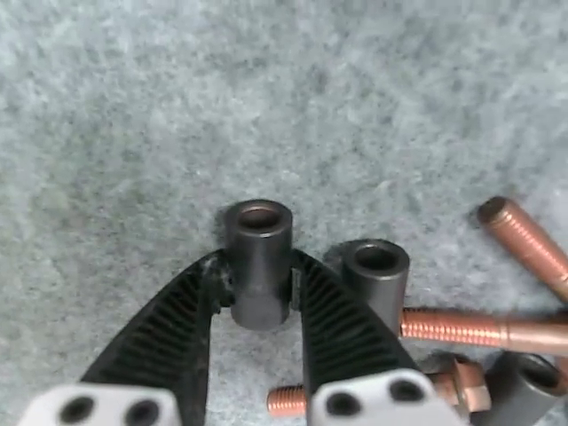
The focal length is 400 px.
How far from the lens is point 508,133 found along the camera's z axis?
3.81 inches

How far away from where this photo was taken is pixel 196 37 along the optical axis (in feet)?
0.299

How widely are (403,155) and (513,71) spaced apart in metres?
0.029

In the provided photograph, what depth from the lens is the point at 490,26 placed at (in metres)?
0.086

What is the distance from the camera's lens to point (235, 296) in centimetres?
11.3

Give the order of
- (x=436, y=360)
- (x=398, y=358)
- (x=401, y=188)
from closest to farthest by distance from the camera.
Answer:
(x=398, y=358) < (x=401, y=188) < (x=436, y=360)

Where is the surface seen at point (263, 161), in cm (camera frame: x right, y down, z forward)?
(-0.4, -1.2, 10.5)

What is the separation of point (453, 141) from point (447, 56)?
20mm

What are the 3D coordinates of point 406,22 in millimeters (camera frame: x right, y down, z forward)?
(27, -39, 87)

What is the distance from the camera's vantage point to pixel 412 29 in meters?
0.087

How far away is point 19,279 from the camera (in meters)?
0.131

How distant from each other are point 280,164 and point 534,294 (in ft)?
0.280

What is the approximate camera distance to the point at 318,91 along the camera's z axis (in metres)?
0.095

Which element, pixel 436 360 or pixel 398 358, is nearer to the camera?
pixel 398 358

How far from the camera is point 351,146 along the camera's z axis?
0.101 m

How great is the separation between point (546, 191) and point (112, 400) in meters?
0.110

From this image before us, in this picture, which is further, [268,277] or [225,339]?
[225,339]

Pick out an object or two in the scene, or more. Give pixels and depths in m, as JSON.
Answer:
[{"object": "dark metal sleeve", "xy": [258, 240], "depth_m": 0.096}]
